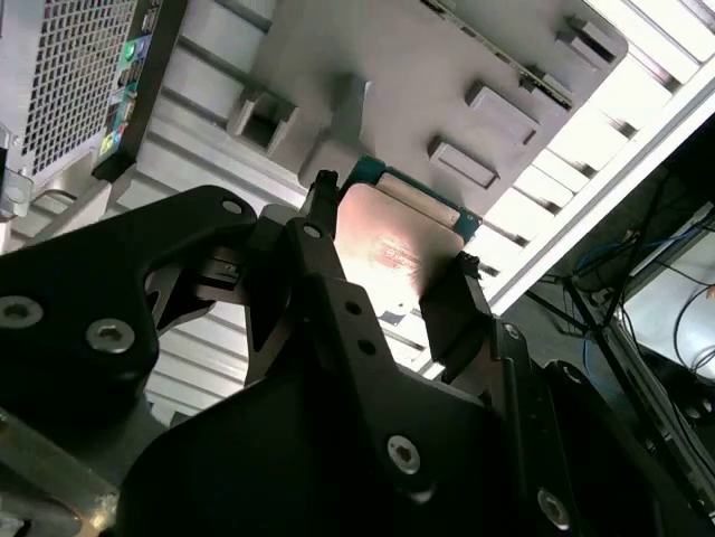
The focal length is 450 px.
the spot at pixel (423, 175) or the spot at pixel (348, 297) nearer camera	The spot at pixel (348, 297).
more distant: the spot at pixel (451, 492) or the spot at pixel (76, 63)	The spot at pixel (76, 63).
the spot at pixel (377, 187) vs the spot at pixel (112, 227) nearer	The spot at pixel (112, 227).
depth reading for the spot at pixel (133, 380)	61 mm.
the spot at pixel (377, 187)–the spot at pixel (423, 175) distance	236 mm.
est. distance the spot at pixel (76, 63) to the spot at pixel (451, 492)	256 mm.
